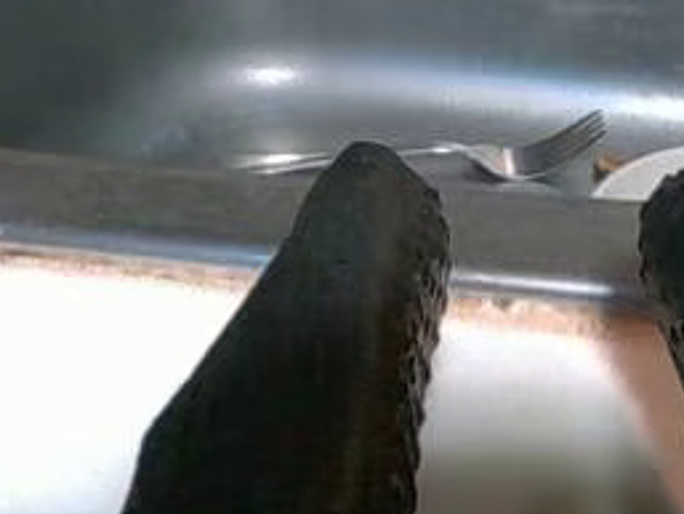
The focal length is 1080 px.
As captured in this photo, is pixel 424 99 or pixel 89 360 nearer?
pixel 89 360

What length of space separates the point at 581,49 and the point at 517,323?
410 millimetres

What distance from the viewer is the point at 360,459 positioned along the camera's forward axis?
0.066m

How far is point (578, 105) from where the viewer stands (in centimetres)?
50.6

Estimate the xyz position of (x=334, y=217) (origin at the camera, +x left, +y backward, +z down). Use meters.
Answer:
(0.000, -0.089, -0.003)

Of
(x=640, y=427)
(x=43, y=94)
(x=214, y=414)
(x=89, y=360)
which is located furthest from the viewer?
(x=43, y=94)

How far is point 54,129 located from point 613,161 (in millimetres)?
250

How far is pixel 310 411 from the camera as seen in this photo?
0.068 meters

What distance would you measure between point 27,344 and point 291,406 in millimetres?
75

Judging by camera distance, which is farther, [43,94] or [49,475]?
[43,94]

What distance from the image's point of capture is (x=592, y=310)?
11.6 cm

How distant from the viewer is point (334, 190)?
0.096m

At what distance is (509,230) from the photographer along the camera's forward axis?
12.4 centimetres

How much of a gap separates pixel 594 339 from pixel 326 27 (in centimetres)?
43.6

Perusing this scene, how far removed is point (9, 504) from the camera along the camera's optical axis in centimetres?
11.6

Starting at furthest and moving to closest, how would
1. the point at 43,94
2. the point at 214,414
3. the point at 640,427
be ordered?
the point at 43,94
the point at 640,427
the point at 214,414

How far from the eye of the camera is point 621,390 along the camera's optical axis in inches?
4.35

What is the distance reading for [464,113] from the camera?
1.703 ft

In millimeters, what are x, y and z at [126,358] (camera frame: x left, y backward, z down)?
(24, -130, 11)

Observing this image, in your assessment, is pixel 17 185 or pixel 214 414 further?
pixel 17 185

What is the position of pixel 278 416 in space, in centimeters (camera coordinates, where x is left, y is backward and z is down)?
(0.4, -6.8, 1.0)

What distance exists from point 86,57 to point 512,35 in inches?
7.89
